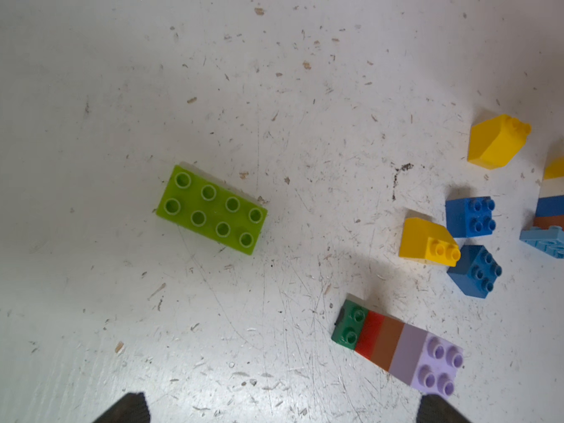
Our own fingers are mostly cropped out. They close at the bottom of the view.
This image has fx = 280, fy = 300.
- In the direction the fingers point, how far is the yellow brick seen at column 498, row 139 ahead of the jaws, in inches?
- Around 7.5 in to go.
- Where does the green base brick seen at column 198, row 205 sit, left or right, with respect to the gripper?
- Easy: left.
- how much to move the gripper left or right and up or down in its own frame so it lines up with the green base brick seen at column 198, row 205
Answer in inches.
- You'd move 2.0 in left and 1.3 in up.
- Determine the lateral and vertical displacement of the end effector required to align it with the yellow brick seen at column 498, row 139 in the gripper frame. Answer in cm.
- Move 18.3 cm right and 6.0 cm up.
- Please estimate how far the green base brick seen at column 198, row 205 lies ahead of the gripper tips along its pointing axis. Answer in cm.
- About 10.5 cm along the axis.
